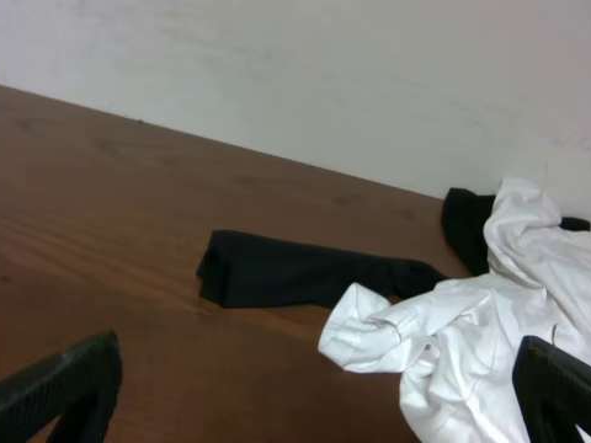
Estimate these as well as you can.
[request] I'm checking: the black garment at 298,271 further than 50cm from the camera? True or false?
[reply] False.
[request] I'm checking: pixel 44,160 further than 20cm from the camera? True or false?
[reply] True.
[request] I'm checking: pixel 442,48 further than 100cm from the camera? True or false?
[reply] False.
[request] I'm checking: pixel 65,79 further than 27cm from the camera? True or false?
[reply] True.
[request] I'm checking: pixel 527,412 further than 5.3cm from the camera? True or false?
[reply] True.
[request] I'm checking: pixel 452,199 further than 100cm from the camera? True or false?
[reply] False.
